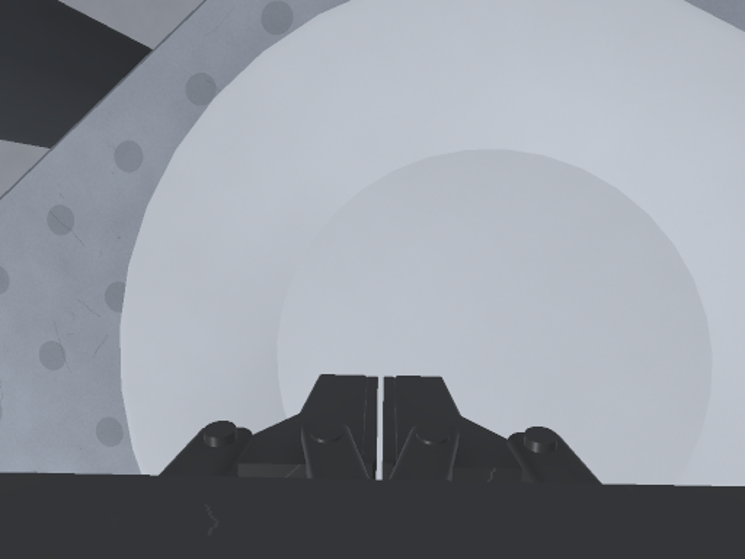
closer object to fingertips the spot at (549, 40) vs the plate located at (461, 232) ... plate located at (461, 232)
lateral and vertical TCP move to the spot at (543, 15) (centimeters; use signs: + is right and down) ... (5, -7)
required lateral move for the spot at (507, 363) ... right
